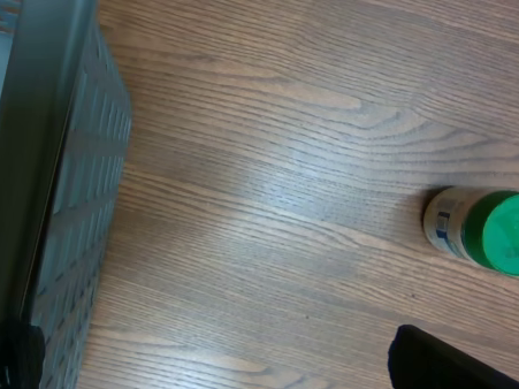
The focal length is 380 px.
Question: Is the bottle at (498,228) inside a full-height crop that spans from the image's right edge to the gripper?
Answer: yes

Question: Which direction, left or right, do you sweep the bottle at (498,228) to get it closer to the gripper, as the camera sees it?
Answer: left

